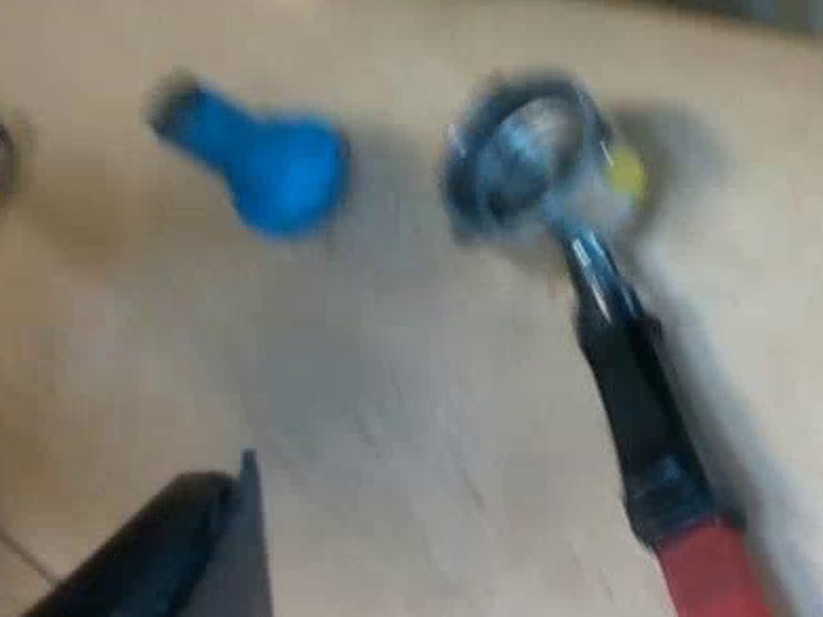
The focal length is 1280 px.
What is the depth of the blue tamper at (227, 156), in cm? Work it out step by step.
Actual span ~ 6.9 cm
Edges: (158, 135), (346, 192)
Span in the image = sqrt((346 - 158)**2 + (192 - 135)**2) = 196 px
Distance from the camera = focal length * actual span / span in the image = 1280 * 6.9 / 196 = 45.1 cm
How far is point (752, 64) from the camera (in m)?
0.407
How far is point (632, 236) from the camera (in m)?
0.406
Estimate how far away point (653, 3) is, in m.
0.430
